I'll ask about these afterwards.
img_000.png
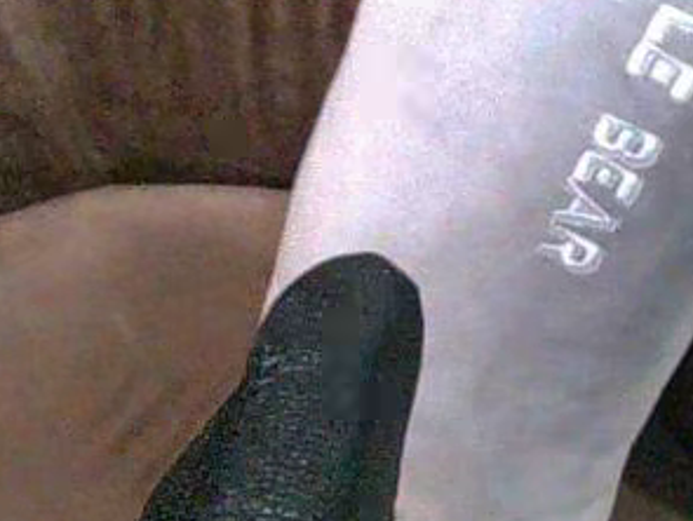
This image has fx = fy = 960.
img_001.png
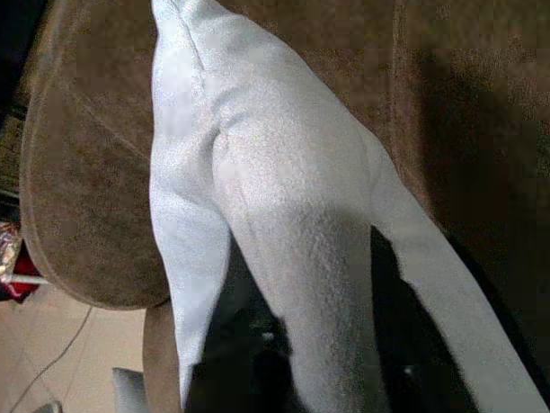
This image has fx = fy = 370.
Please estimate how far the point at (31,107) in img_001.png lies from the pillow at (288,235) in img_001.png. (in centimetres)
~57.3 centimeters
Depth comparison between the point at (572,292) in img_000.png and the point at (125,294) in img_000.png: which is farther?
the point at (125,294) in img_000.png
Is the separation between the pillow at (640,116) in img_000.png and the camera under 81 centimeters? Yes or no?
yes
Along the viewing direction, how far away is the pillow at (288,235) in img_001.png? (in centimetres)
~5.9 centimeters
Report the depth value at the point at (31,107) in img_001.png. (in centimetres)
~50.0 centimeters
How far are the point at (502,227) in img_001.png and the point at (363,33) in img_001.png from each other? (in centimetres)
~16.2 centimeters
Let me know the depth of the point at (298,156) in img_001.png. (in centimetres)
~6.4 centimeters
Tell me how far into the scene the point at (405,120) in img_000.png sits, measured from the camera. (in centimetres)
~42.9 centimeters
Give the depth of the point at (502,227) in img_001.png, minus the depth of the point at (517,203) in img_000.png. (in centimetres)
-16.1 centimeters
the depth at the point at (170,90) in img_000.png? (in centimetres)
~72.0 centimeters
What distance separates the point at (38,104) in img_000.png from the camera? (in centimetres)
~72.5 centimeters
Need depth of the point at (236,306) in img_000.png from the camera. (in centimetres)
~65.9 centimeters
